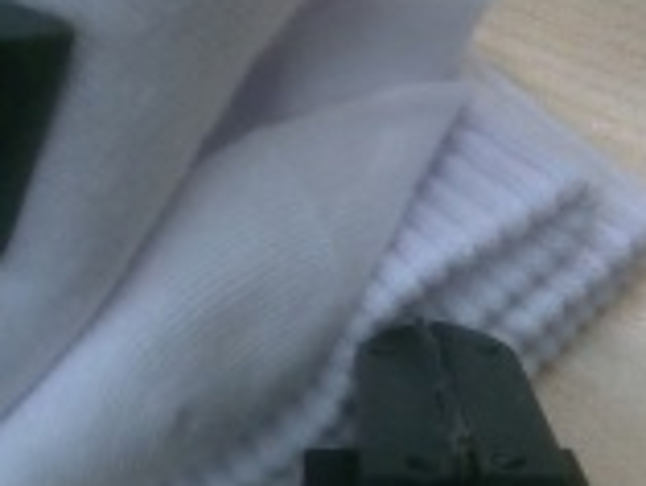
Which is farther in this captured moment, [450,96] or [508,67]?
[508,67]

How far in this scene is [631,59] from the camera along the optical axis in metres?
0.122

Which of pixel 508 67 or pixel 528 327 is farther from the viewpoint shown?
pixel 508 67

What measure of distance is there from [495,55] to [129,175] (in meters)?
0.071

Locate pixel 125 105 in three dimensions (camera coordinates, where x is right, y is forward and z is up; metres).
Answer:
(-0.015, 0.069, 0.010)

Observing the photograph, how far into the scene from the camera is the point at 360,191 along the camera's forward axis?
90mm

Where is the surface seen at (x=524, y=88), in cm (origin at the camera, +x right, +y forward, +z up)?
(2.8, 12.5, 2.1)

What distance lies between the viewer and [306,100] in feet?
0.338

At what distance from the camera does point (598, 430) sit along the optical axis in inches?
4.25

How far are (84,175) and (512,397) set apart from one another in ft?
0.136

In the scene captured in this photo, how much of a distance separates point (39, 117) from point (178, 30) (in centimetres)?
1.3

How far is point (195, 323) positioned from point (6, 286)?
20mm

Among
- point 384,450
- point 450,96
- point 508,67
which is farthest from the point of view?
point 508,67

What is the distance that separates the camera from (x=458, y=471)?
71 millimetres

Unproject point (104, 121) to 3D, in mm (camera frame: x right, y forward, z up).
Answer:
(-16, 69, 9)

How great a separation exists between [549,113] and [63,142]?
2.90 inches

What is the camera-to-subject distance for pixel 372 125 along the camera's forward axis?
0.093m

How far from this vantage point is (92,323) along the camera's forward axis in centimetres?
8.2

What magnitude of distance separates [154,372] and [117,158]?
2.3cm

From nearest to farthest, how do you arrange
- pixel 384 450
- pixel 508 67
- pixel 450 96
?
pixel 384 450 → pixel 450 96 → pixel 508 67

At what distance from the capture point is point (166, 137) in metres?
0.074

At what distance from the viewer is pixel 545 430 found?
2.98 inches
